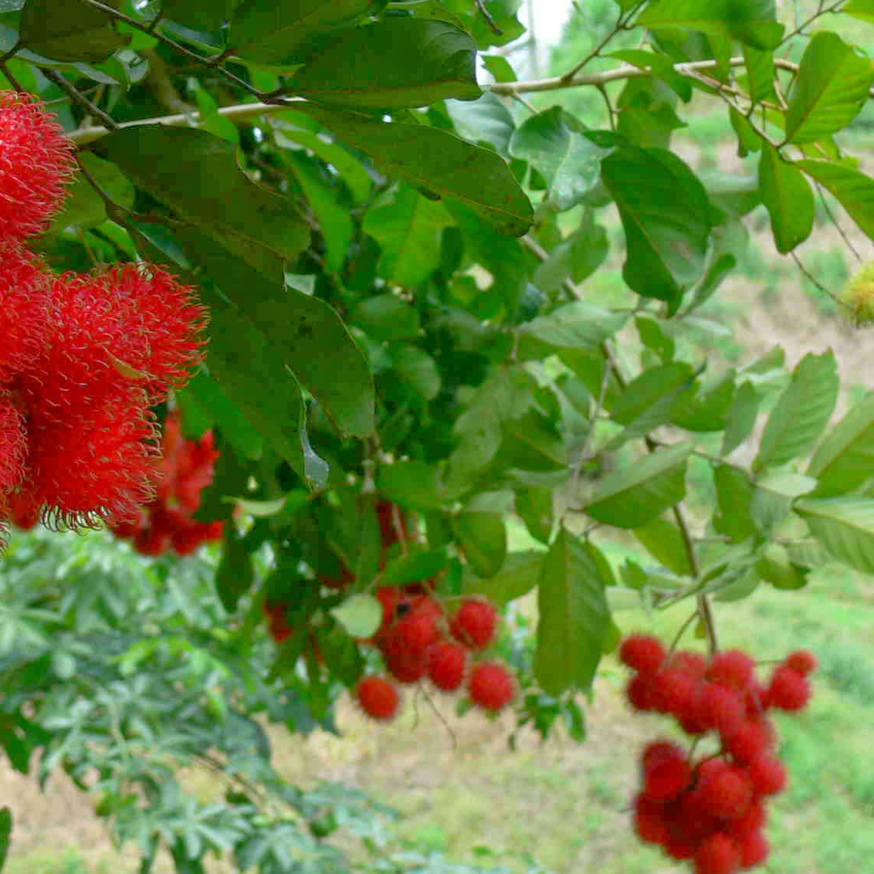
Q: Say how far the ripe red fruit bunch @ (721,775) is from the green leaf @ (435,166). Tell me briefly.
A: The ripe red fruit bunch @ (721,775) and the green leaf @ (435,166) are 29.4 inches apart.
Q: What's the camera depth reading for the green leaf @ (435,166)? Tell me briefly.
A: The green leaf @ (435,166) appears at a camera distance of 30.4 inches.
